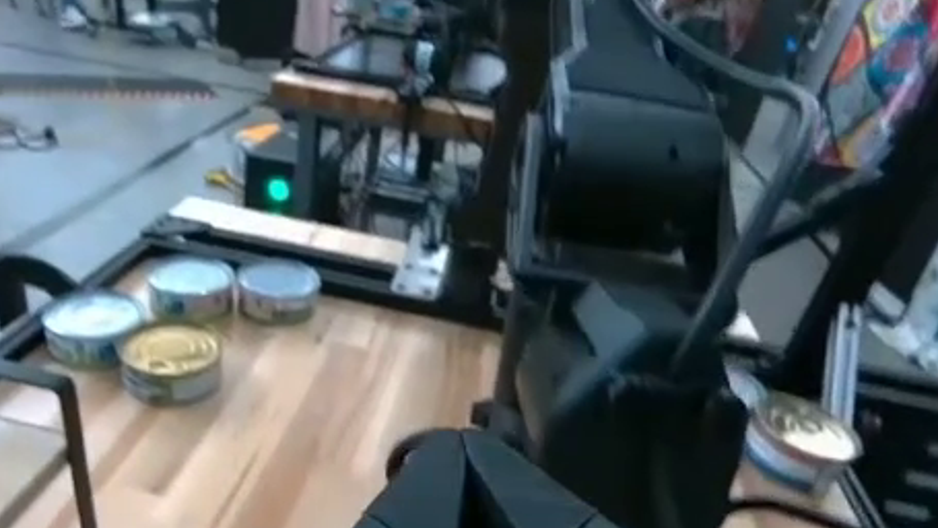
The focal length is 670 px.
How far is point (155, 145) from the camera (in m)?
3.672
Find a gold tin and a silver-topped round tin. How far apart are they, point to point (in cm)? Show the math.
Gold tin: pixel (800, 444), depth ≈ 56.4 cm
Silver-topped round tin: pixel (279, 281), depth ≈ 69.7 cm
Gap across the image ≈ 49.1 cm
Depth gap = 69.7 − 56.4 = 13.3 cm
Total distance = √(gap across the image² + depth gap²) = √(49.1² + 13.3²) = 50.9 cm
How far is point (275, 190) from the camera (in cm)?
225.1
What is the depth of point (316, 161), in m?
1.954
